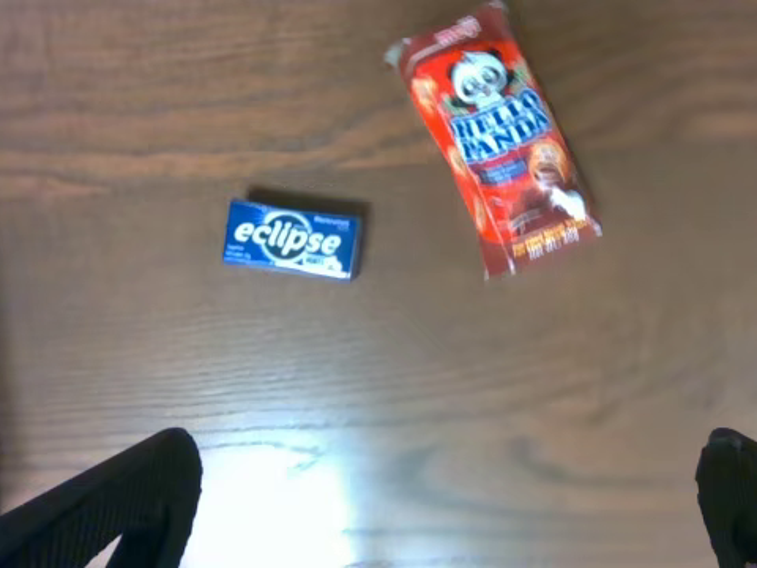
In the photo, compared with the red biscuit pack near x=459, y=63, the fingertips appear lower.
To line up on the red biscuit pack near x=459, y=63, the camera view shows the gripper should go up.
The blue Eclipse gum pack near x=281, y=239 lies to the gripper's left.
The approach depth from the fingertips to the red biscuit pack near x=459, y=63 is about 228 mm.
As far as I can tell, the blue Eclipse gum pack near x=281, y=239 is 299 mm from the camera.
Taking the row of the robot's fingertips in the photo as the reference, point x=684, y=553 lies below it.
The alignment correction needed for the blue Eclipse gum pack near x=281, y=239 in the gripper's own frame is 98 mm left and 30 mm down.
